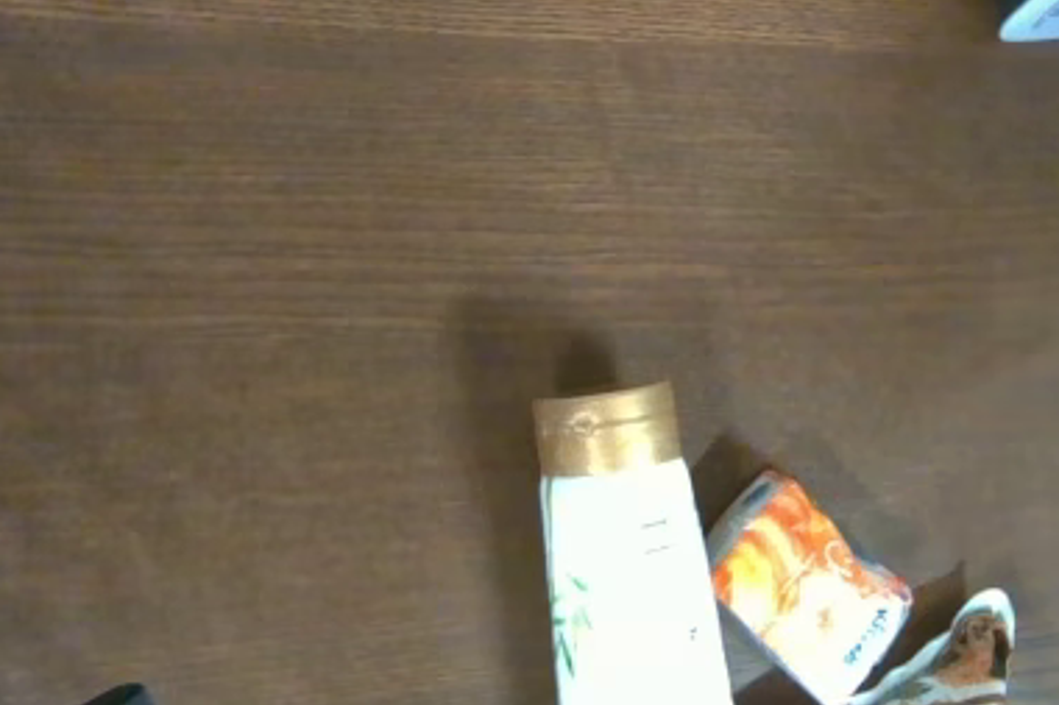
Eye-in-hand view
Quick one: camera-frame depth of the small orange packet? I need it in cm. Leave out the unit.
32.4
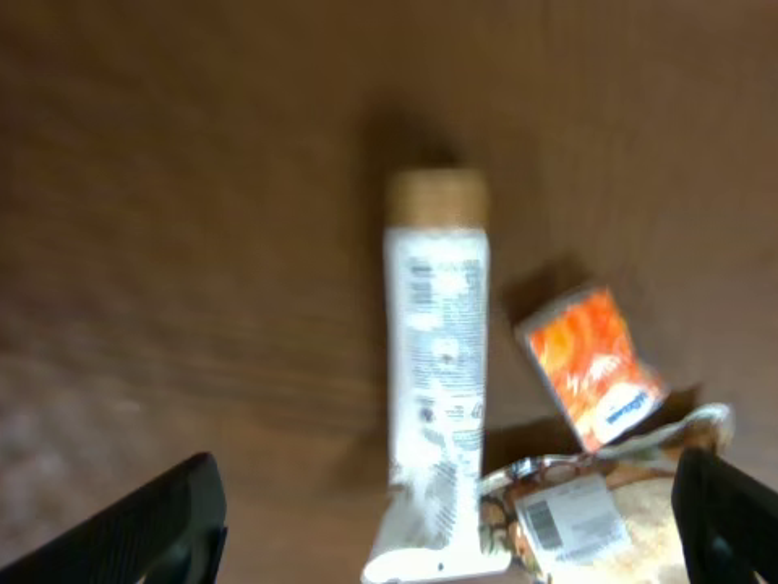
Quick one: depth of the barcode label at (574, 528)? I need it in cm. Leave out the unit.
26.9
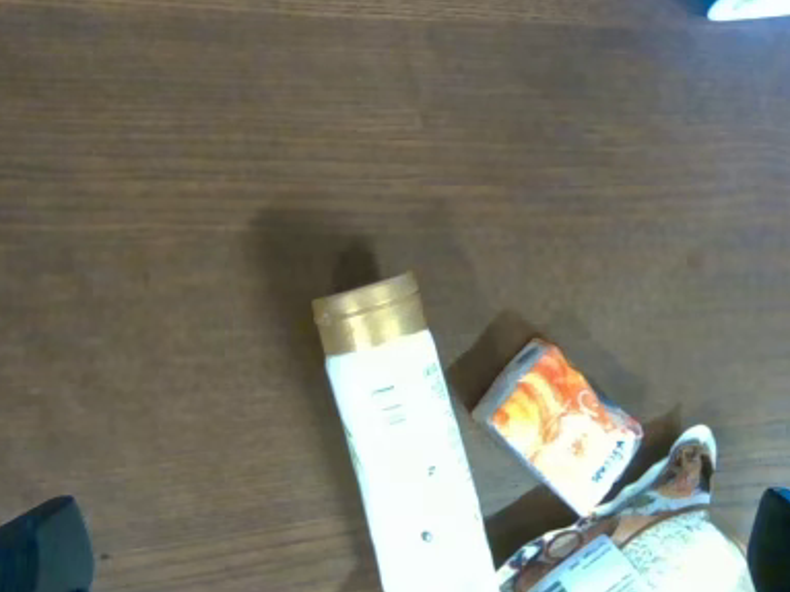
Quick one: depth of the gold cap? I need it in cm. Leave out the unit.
28.6
